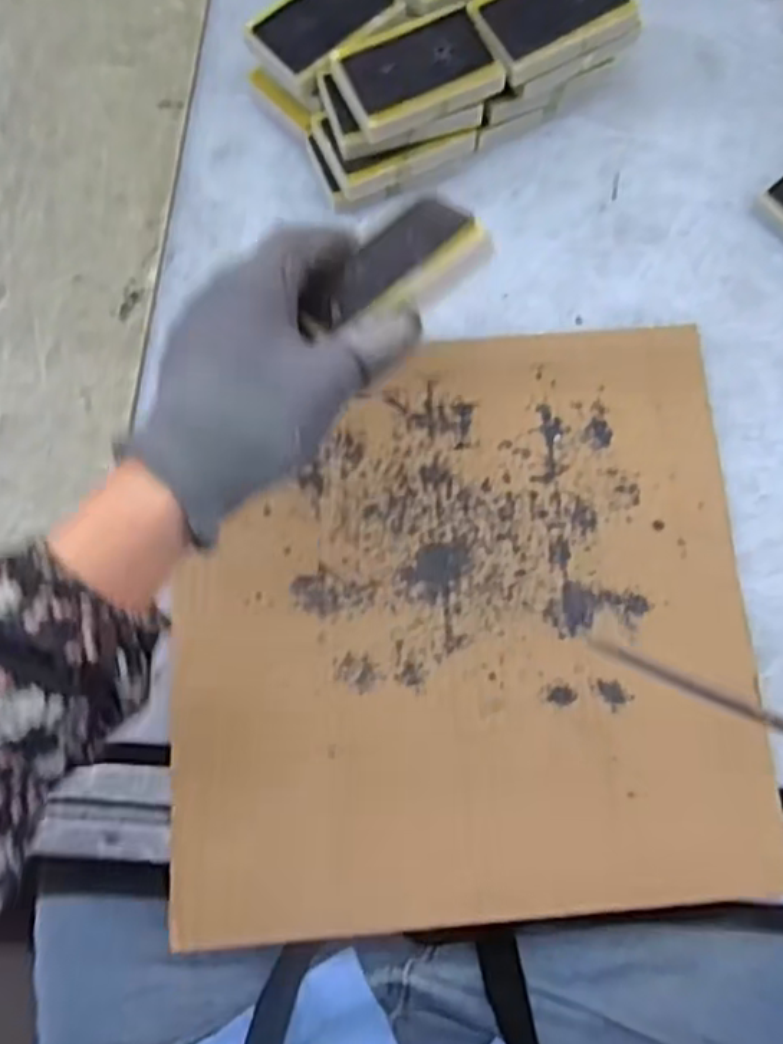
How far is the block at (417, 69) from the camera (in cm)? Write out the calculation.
Edges: (346, 106), (486, 42)
True size ≈ 8.2 cm
Size in pixels = sqrt((486 - 346)^2 + (106 - 42)^2) = 154 px
Focal length ≈ 870 px
Depth = focal length * true size / size in pixels = 870 * 8.2 / 154 = 46.3 cm
